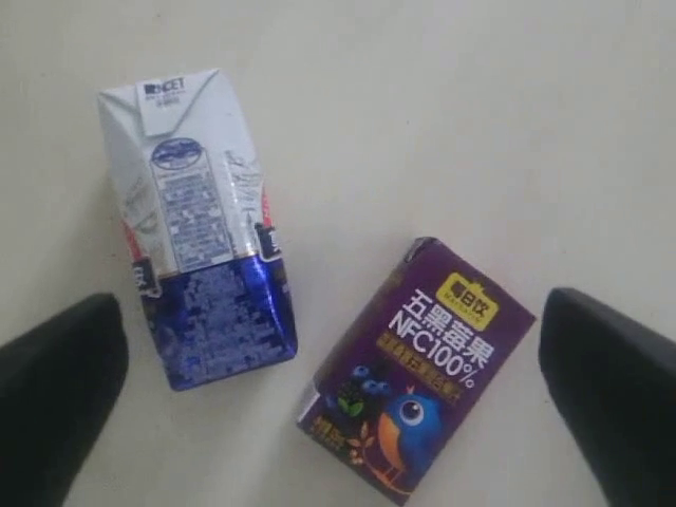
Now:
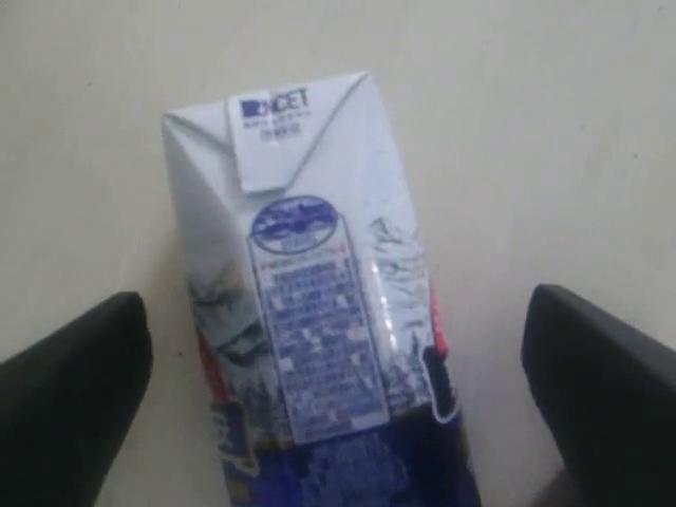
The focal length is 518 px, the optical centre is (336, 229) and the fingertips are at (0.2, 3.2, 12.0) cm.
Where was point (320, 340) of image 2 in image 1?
[193, 216]
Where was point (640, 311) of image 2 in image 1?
[408, 216]
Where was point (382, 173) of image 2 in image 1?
[229, 126]
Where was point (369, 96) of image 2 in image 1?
[220, 82]
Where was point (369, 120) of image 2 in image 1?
[221, 96]
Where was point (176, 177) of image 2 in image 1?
[106, 128]
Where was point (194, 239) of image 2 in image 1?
[118, 164]
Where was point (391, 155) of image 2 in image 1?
[237, 116]
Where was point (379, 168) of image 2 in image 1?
[227, 123]
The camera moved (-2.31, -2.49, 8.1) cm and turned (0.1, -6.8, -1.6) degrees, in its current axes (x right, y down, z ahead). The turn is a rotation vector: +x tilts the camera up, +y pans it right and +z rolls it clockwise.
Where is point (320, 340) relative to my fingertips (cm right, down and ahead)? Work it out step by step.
Match in image 1: (193, 216)
Lens distortion: small
With the camera's turn undone = (193, 216) rotated by (-0.1, 6.8, 1.6) degrees = (258, 214)
Disparity in y = 214 - 340 = -126 px
Pixels from centre = 214 - 229 = -15 px
Depth = (focal length * move down - pixels from centre * move ahead) / disparity = (518 * (-2.49) - (-15) * 8.1) / (-126) = (-1289.82 - (-121.5)) / (-126) = -1168.32 / (-126) = 9.3 cm
Right of the camera = (x - centre x) * depth / focal length = (320 - 336) * 9.3 / 518 = -0.3 cm
Down from the camera = (y - centre y) * depth / focal length = (340 - 229) * 9.3 / 518 = 2.0 cm
From the fingertips = (right, down, depth) - fingertips = (-0.3, 2.0, 9.3) - (0.2, 3.2, 12.0) = (-0.5, -1.2, -2.7) cm
If I closed now, would that point be between the fingertips? no
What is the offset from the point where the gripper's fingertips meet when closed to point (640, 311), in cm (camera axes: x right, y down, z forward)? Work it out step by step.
Match in image 1: (408, 216)
Lens distortion: small
With the camera's turn undone = (408, 216) rotated by (-0.1, 6.8, 1.6) degrees = (472, 220)
Disparity in x = 472 - 640 = -168 px
Pixels from centre = 472 - 336 = 136 px
Depth = (focal length * move right - pixels from centre * move ahead) / disparity = (518 * (-2.31) - 136 * 8.1) / (-168) = (-1196.58 - 1101.6) / (-168) = -2298.18 / (-168) = 13.7 cm
Right of the camera ≈ 7.9 cm
Down from the camera ≈ 2.1 cm
From the fingertips = (right, down, depth) - fingertips = (7.9, 2.1, 13.7) - (0.2, 3.2, 12.0) = (7.7, -1.1, 1.7) cm
If I closed now, would that point be between the fingertips? no
